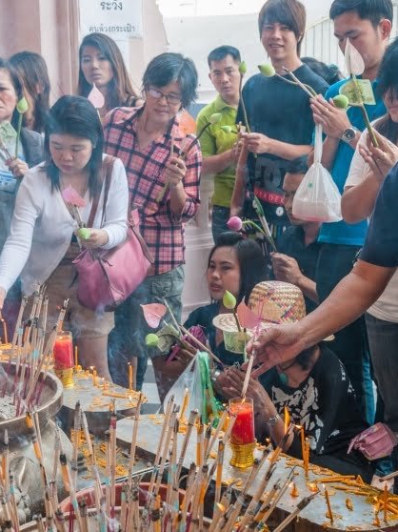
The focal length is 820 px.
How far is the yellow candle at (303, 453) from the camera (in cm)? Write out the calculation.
Opposite edges: (302, 426), (307, 480)
Actual size ≈ 11.5 cm
Size in the image = sqrt((307 - 302)^2 + (480 - 426)^2) = 54 px
Distance from the camera = focal length * actual size / size in the image = 820 * 11.5 / 54 = 174.6 cm
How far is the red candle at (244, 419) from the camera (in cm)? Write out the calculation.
Opposite edges: (241, 399), (243, 445)
Actual size ≈ 10.1 cm
Size in the image = sqrt((243 - 241)^2 + (445 - 399)^2) = 46 px
Distance from the camera = focal length * actual size / size in the image = 820 * 10.1 / 46 = 180.0 cm
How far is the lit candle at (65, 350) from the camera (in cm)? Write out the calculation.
Opposite edges: (63, 331), (64, 369)
Actual size ≈ 11.1 cm
Size in the image = sqrt((64 - 63)^2 + (369 - 331)^2) = 38 px
Distance from the camera = focal length * actual size / size in the image = 820 * 11.1 / 38 = 239.5 cm
